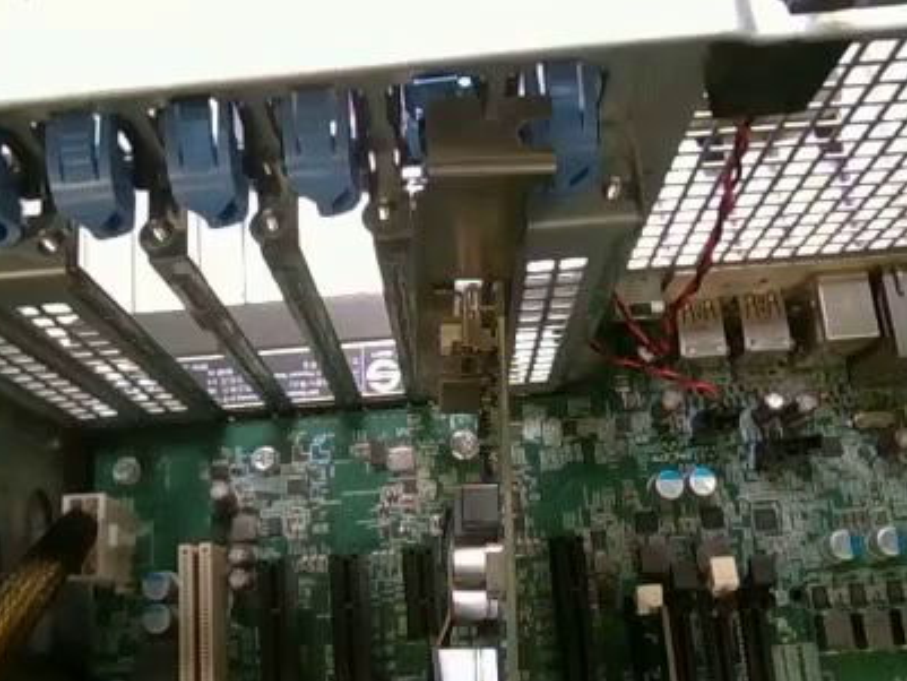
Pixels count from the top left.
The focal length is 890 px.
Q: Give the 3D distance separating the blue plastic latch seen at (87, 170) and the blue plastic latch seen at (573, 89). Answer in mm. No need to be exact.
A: 81
